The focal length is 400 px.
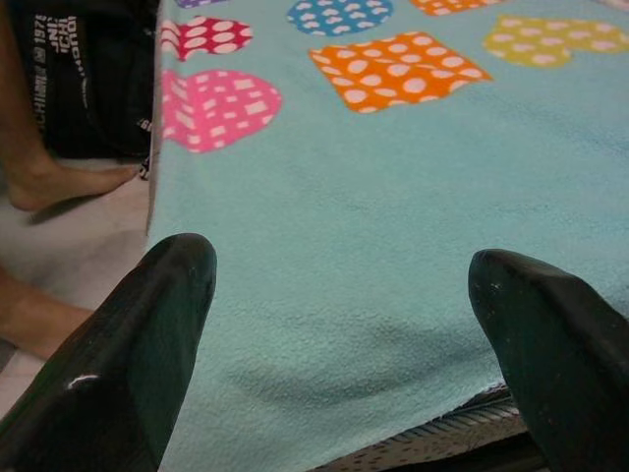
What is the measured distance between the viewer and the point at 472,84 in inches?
13.35

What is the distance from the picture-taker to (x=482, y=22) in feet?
1.409

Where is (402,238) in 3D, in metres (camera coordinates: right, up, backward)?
(0.049, -0.002, -0.229)

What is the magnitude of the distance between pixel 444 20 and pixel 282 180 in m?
0.308

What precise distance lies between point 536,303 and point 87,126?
1058 mm

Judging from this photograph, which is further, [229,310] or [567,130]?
[567,130]

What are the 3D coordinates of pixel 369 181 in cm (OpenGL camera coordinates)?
(3.4, 3.5, -26.4)

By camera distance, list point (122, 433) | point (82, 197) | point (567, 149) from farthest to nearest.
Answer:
1. point (82, 197)
2. point (567, 149)
3. point (122, 433)

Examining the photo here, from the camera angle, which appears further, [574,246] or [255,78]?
[255,78]

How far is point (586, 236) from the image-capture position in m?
0.216

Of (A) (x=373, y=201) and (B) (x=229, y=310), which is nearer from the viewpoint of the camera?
(B) (x=229, y=310)

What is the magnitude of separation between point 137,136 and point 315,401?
0.914 metres

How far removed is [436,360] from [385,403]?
0.032m

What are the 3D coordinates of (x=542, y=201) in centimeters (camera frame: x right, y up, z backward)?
(13.4, 2.0, -23.8)

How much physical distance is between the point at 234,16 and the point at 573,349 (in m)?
0.539

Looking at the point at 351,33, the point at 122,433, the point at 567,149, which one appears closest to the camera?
the point at 122,433

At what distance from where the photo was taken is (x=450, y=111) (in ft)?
1.028

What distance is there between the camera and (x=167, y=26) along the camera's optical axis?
461mm

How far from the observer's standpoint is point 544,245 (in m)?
0.215

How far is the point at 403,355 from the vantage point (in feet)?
0.623

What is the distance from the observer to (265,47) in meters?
0.425

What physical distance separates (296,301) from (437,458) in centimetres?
22.3

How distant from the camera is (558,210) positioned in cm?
23.2
